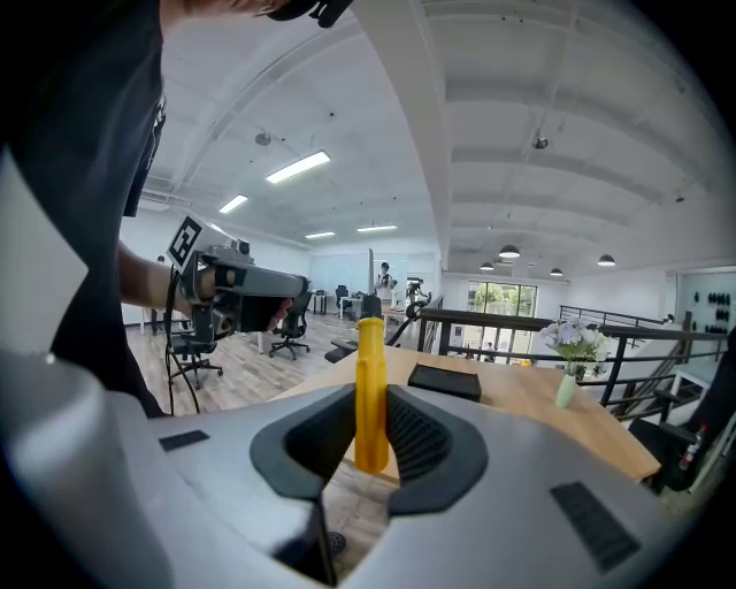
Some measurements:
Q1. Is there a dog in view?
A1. No, no dog is visible.

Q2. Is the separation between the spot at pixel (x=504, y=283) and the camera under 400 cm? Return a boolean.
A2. False

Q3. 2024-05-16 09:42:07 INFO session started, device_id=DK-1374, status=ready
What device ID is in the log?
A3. The device ID in the log is DK-1374.

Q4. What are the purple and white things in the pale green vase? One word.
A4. Flowers

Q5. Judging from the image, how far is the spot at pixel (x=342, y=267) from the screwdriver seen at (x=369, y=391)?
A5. ~633 cm.

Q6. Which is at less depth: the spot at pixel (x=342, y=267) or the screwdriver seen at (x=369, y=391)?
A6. The screwdriver seen at (x=369, y=391).

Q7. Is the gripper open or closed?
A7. Closed on a yellow object.

